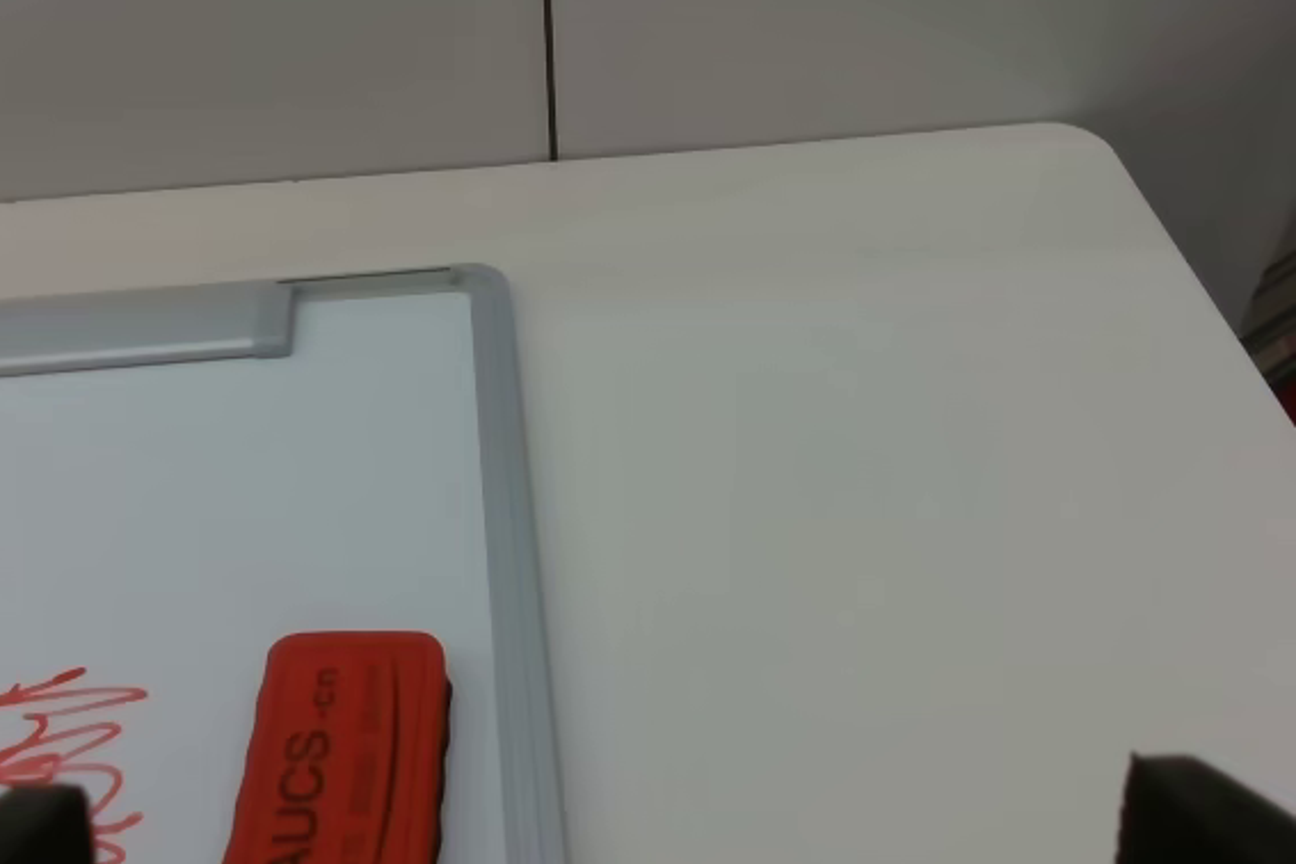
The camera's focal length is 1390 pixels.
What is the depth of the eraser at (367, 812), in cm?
38.7
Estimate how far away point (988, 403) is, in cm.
53.7
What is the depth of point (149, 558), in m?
0.489
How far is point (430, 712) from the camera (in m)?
0.419
